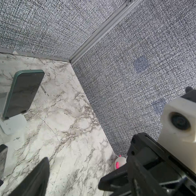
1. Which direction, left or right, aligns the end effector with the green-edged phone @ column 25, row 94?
left
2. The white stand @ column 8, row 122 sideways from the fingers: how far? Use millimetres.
left: 223 millimetres
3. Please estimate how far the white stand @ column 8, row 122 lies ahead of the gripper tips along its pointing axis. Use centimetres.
roughly 19 centimetres
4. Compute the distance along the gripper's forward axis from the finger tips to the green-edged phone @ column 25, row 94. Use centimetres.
roughly 19 centimetres
